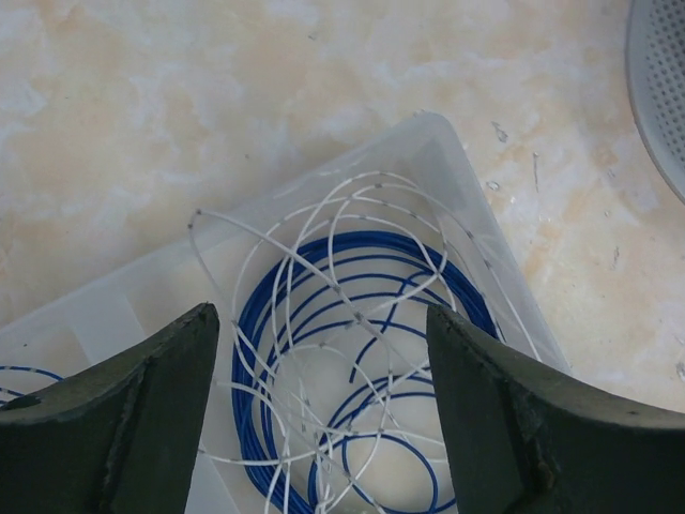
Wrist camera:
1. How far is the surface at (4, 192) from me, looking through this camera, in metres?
0.199 m
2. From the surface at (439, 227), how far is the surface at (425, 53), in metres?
0.082 m
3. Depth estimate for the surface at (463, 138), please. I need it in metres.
0.219 m
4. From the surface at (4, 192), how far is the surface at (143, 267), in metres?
0.071 m
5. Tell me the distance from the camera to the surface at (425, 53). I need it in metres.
0.218 m
